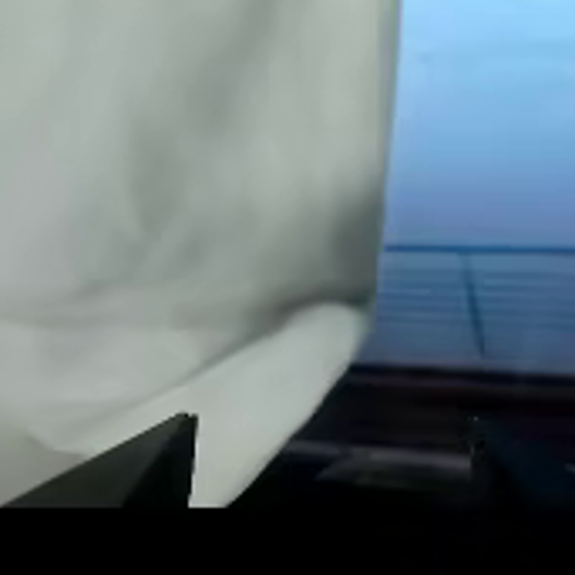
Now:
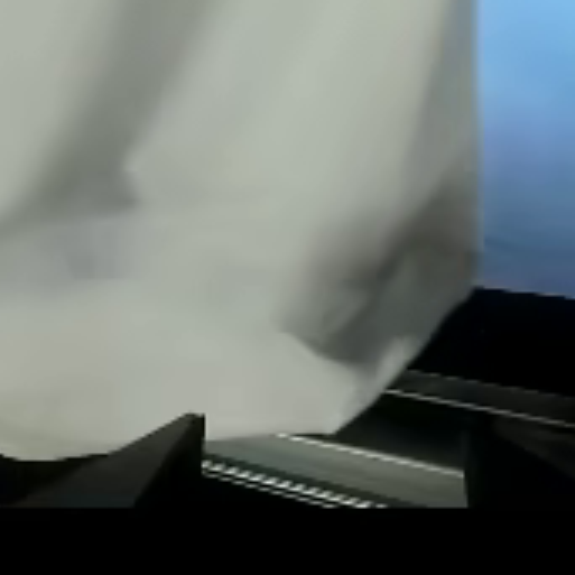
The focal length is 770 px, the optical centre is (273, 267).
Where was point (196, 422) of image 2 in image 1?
on the gripper
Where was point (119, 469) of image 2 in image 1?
on the gripper
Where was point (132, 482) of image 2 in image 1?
on the gripper
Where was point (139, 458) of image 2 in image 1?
on the gripper
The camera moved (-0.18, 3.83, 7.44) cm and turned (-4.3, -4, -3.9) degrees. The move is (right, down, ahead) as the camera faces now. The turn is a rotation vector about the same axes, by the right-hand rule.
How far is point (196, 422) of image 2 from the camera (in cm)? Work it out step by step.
Same point in image 1: it moves with the camera, so can't triangulate
Depth ≈ 16.0 cm
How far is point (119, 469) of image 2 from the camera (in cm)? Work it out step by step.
Same point in image 1: it moves with the camera, so can't triangulate
Depth ≈ 12.9 cm
